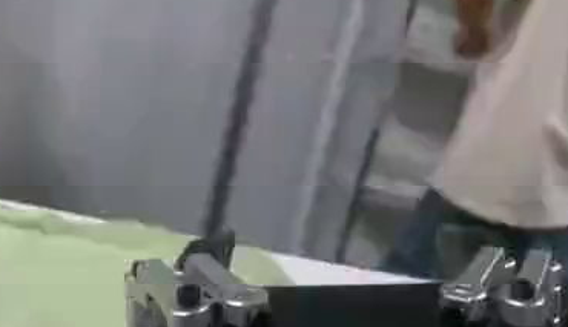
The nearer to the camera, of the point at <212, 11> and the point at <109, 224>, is the point at <109, 224>.
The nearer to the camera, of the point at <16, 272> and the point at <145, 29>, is the point at <16, 272>.
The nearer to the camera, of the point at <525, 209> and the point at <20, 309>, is the point at <20, 309>.
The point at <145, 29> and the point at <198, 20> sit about 5 in from each other.
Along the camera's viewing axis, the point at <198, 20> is 48 in out.
